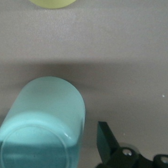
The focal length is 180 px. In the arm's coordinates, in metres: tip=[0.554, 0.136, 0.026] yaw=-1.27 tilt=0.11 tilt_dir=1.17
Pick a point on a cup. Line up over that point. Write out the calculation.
Cup: at (43, 129)
Going straight down, the gripper lands at: (45, 126)
Gap right in the picture: about 0.006 m
Gap up in the picture: about 0.020 m
Picture right, in the arm's axes = (cos(yaw), sin(yaw)) = (cos(-1.27), sin(-1.27)) = (0.296, -0.955)
Picture up, in the arm's axes = (-sin(yaw), cos(yaw)) = (0.955, 0.296)
Move = gap right * picture right + gap up * picture up = 0.006 * (0.296, -0.955) + 0.020 * (0.955, 0.296) = (0.021, 0.000) m
New position = tip + move = (0.554, 0.136) + (0.021, 0.000) = (0.575, 0.136) m
Length of the move = sqrt(0.021^2 + 0.000^2) = 0.021 m
Lined up to begin with (within 0.02 m)? 0.021 >= 0.02, so no
